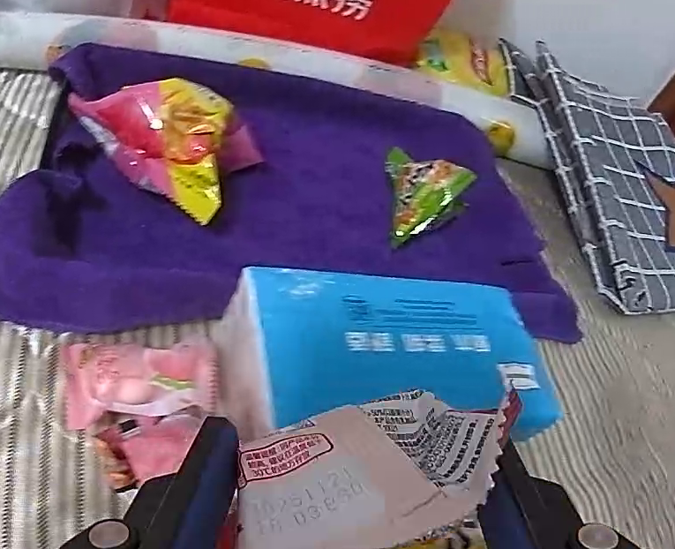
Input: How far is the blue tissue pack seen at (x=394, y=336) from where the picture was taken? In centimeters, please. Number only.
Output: 24
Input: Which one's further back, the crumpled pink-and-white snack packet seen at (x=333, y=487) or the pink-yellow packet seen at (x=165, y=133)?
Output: pink-yellow packet
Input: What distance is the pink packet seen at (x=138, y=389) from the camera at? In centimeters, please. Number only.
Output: 22
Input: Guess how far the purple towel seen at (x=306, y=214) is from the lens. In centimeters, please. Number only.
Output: 36
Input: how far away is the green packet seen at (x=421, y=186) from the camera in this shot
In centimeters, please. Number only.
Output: 36
